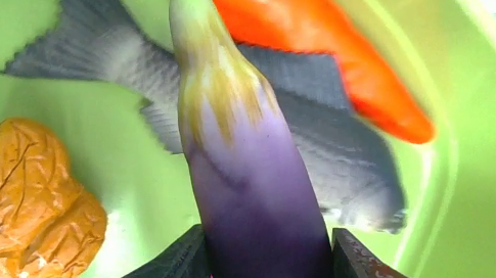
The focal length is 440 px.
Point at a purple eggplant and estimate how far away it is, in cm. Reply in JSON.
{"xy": [255, 218], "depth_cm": 12.3}
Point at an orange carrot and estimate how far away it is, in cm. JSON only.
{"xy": [301, 21], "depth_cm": 18.3}
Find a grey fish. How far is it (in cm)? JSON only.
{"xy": [321, 141], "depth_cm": 20.1}
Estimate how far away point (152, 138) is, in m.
0.20
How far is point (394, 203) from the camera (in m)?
0.23
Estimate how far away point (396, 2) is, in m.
0.19
